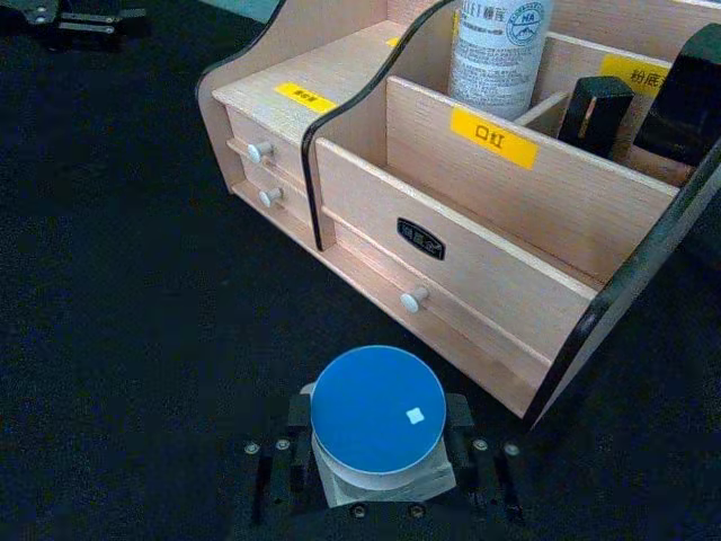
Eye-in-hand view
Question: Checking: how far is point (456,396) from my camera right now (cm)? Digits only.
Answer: 15.4

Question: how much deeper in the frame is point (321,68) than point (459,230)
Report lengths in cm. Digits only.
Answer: 12.3

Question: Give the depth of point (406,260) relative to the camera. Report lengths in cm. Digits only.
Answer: 23.9

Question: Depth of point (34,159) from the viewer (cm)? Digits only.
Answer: 40.7

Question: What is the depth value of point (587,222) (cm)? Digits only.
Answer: 20.8

